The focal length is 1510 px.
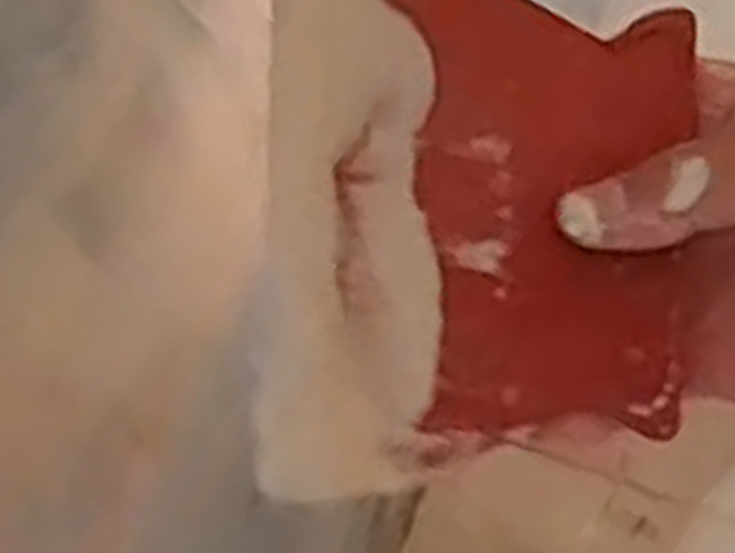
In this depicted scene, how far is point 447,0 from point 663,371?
105 millimetres

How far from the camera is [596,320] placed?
36.1cm

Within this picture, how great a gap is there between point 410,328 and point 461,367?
0.051 feet

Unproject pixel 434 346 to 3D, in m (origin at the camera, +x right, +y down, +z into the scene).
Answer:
(0.015, 0.016, 0.349)

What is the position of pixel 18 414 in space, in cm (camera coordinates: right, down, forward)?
(-12.4, 4.9, 55.1)

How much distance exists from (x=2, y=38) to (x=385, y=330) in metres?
0.17

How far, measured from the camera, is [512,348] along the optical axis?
0.35 meters

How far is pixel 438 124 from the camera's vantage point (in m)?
0.35

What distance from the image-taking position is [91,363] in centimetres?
59.1

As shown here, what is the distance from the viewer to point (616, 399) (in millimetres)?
366

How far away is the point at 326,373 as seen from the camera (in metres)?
0.34

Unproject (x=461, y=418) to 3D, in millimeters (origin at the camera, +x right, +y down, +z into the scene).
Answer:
(22, 33, 352)

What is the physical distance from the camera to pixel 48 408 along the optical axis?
576mm

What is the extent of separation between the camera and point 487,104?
0.35 metres

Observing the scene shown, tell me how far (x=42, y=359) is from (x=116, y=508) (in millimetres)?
154

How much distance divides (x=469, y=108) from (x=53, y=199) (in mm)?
215

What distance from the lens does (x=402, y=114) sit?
0.34 metres
